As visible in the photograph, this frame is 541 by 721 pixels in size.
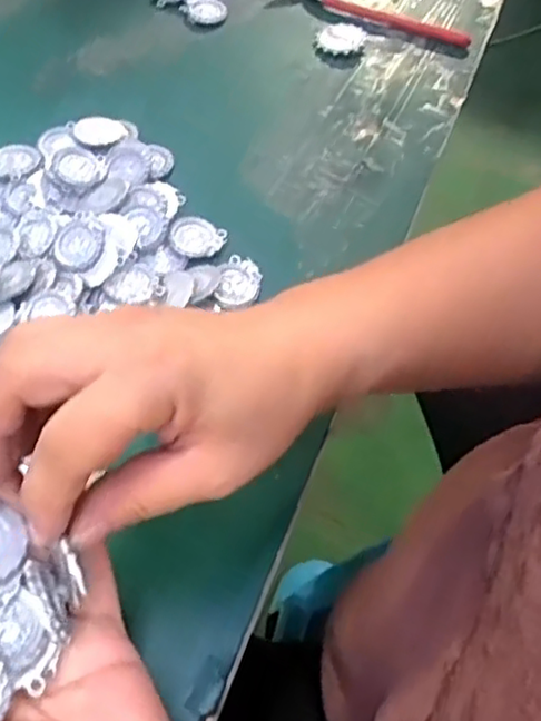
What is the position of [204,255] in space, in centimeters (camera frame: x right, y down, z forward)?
(-3.6, -5.8, 39.1)

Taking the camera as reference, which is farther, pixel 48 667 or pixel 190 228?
pixel 190 228

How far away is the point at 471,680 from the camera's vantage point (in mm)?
243

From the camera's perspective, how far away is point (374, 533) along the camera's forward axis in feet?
3.67

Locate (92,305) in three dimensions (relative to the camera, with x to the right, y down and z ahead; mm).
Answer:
(-91, -29, 365)

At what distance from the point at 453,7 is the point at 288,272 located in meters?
0.28

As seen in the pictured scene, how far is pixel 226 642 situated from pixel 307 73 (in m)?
0.35

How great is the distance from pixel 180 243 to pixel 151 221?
0.02 metres

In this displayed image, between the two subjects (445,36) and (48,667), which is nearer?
(48,667)

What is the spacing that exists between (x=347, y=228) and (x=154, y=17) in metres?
0.21

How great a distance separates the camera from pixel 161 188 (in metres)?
0.40

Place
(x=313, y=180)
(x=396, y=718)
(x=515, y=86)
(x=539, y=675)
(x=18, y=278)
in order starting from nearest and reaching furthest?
1. (x=539, y=675)
2. (x=396, y=718)
3. (x=18, y=278)
4. (x=313, y=180)
5. (x=515, y=86)

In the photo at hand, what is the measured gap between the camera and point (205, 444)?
243mm

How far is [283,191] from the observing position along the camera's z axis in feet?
1.38

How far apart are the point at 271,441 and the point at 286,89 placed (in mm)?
296

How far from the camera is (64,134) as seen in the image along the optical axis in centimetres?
41.8

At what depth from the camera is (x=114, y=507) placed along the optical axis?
24.5cm

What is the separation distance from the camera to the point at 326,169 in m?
0.43

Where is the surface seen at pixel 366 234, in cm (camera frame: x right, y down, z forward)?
(5.3, -7.2, 41.1)

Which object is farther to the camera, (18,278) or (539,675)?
(18,278)

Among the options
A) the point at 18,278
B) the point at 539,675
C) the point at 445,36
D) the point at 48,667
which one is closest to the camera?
the point at 539,675

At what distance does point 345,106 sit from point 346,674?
32.7 cm

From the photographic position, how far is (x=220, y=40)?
476mm
